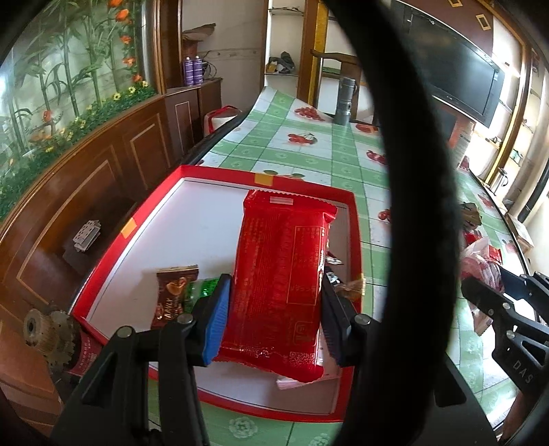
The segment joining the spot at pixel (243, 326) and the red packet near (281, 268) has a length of 1.5 in.
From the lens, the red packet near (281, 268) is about 4.4 in away.
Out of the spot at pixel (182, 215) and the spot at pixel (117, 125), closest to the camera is the spot at pixel (182, 215).
